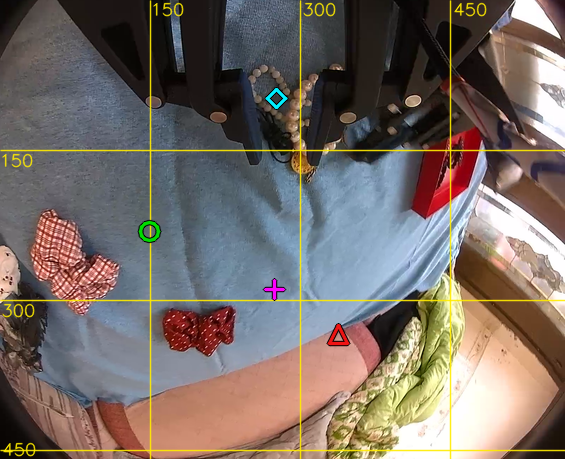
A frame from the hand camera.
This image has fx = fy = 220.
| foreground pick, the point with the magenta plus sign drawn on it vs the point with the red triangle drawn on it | point with the magenta plus sign drawn on it |
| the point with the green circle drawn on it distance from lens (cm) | 15.2 |
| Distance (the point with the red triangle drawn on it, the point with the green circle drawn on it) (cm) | 54.5 |
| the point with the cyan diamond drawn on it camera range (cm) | 14.8 |
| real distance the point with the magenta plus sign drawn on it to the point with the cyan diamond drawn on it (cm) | 22.3 |
